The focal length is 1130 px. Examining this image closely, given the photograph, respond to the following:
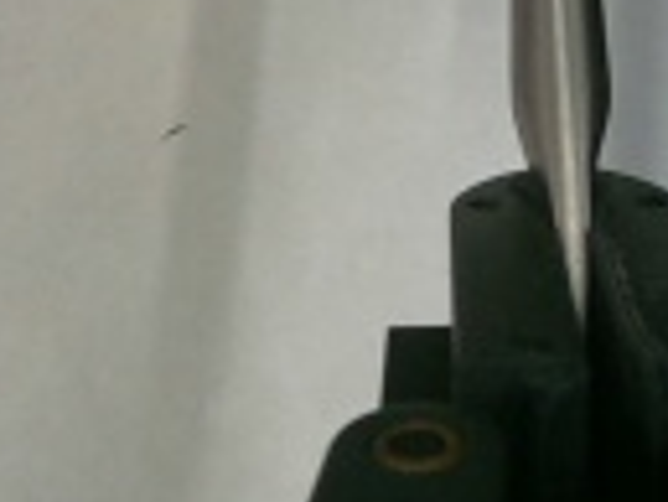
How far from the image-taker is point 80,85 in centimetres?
17.7

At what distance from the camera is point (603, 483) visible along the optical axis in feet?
0.28

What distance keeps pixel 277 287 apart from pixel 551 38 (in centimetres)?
9.1

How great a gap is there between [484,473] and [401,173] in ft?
0.36

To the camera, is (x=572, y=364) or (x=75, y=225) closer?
(x=572, y=364)

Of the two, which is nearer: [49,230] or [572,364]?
[572,364]

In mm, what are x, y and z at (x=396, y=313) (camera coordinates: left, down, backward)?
(-10, 9, -174)

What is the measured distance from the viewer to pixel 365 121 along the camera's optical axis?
0.17 meters

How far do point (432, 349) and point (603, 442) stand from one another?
0.01 meters

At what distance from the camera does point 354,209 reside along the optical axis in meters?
0.17

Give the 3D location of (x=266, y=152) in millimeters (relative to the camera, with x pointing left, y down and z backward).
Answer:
(10, -15, -176)

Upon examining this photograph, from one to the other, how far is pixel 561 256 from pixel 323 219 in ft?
0.29

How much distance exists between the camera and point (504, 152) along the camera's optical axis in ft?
0.57

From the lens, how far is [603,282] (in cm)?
8.7

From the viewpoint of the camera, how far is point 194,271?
175mm

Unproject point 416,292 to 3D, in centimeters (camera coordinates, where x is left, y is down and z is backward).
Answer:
(-1.3, 0.6, -17.4)

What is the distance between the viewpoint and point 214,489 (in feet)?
0.57

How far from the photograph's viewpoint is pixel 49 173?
0.18 meters

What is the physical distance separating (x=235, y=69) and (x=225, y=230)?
2.5 cm

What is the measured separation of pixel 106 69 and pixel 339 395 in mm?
62
